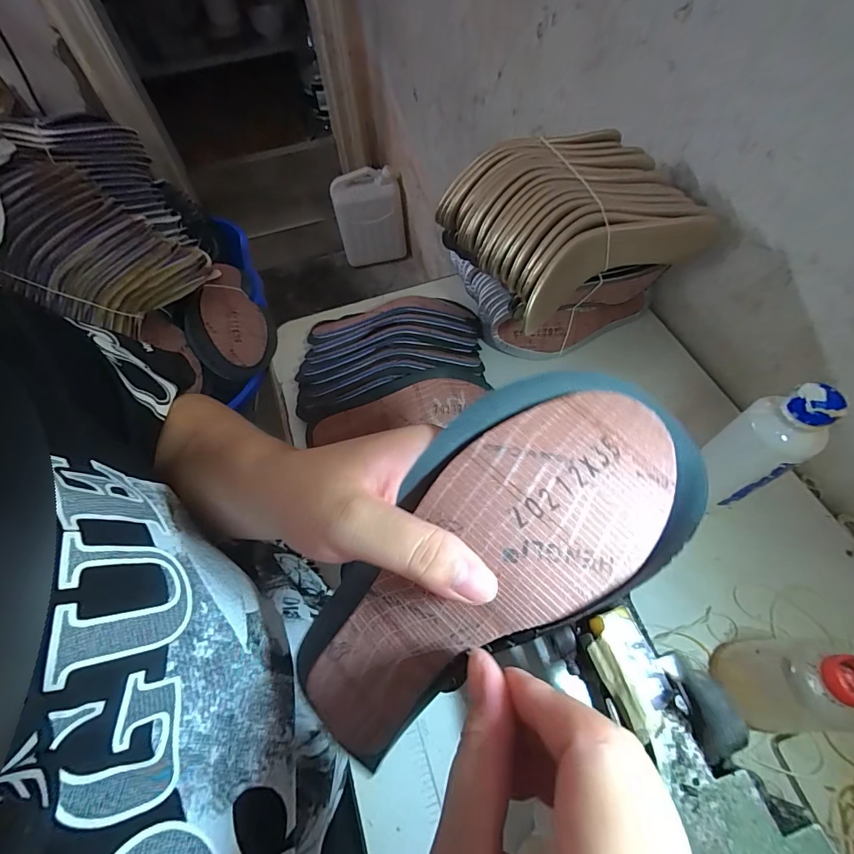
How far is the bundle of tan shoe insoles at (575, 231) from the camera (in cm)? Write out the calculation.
Opposite edges: (436, 211), (716, 229)
Physical size ~ 29.9 cm
Size in pixels = sqrt((716 - 436)**2 + (229 - 211)**2) = 281 px
Focal length ~ 420 px
Depth = focal length * physical size / size in pixels = 420 * 29.9 / 281 = 44.7 cm
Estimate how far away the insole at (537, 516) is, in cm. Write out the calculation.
Opposite edges: (296, 675), (673, 416)
Physical size ~ 20.0 cm
Size in pixels = sqrt((673 - 296)**2 + (675 - 416)**2) = 457 px
Depth = focal length * physical size / size in pixels = 420 * 20.0 / 457 = 18.4 cm
